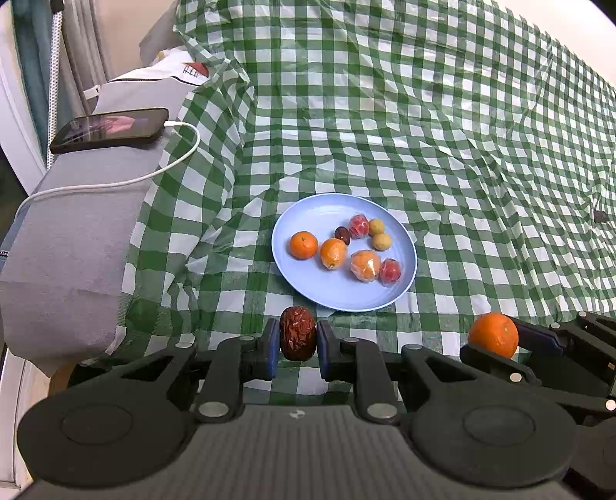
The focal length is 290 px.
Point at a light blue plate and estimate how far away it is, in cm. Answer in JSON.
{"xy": [317, 214], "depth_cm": 42.5}
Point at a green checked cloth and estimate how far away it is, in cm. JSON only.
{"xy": [450, 113], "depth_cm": 60.6}
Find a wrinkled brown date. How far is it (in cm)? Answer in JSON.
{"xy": [298, 334], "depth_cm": 13.3}
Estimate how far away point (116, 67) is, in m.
0.677
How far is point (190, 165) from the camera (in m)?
0.342
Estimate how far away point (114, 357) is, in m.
0.182
